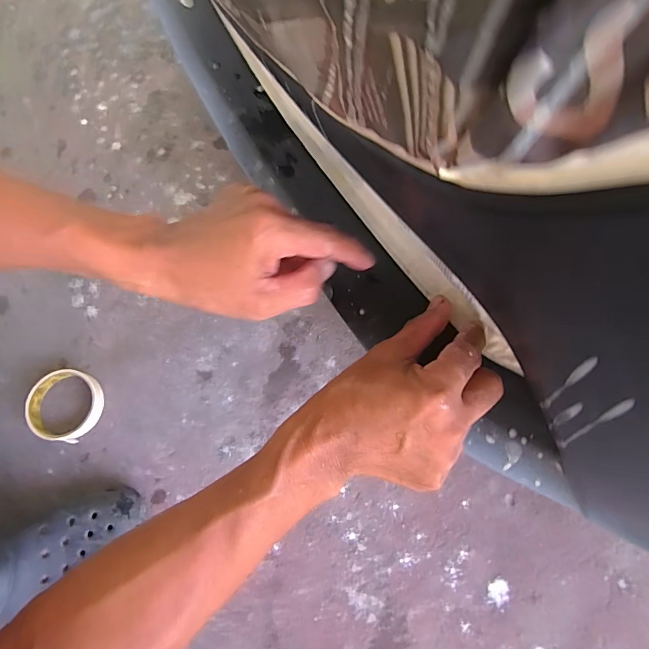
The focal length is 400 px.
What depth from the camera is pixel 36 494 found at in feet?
1.582

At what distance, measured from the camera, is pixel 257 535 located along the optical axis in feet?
0.810

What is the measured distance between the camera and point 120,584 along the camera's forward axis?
22.8 cm

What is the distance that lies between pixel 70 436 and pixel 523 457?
1.639 feet

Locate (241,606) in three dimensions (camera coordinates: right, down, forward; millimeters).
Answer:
(-92, 314, 445)

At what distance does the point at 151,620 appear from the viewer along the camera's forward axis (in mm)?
223

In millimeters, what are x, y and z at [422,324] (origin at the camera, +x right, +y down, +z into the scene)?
(71, 0, 288)

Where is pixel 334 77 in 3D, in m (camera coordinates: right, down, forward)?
(0.004, -0.107, 0.173)

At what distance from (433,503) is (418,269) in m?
0.309

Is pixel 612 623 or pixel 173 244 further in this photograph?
pixel 612 623

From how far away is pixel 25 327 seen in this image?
0.549 m

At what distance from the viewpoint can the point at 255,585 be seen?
0.453 m

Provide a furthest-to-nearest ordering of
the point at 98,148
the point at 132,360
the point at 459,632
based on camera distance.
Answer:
the point at 98,148
the point at 132,360
the point at 459,632

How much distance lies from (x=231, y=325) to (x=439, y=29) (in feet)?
1.525

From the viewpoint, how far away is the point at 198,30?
0.434m

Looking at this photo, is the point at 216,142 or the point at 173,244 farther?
the point at 216,142

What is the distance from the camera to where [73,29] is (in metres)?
0.711

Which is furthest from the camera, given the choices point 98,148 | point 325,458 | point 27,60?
point 27,60

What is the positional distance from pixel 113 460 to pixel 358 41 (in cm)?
52.2

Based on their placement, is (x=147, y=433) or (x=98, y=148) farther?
(x=98, y=148)

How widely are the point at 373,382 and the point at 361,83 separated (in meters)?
0.162

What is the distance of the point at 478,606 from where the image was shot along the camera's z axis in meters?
0.452

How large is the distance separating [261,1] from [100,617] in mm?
313
